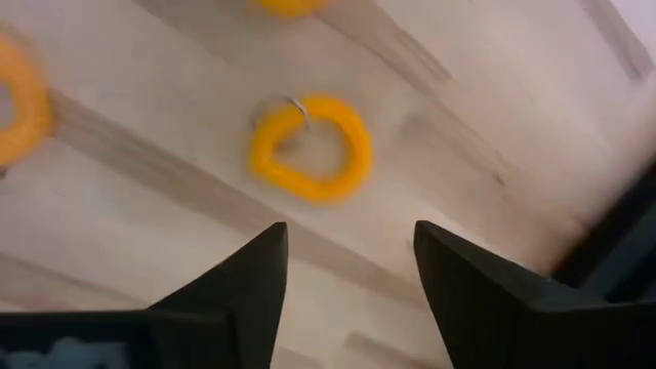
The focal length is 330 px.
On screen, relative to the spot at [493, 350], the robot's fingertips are higher.
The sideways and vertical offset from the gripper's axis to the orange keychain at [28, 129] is 12.7cm to the left and 3.0cm up.
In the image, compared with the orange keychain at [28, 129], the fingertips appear lower.
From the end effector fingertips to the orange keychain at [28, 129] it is 13.5cm.
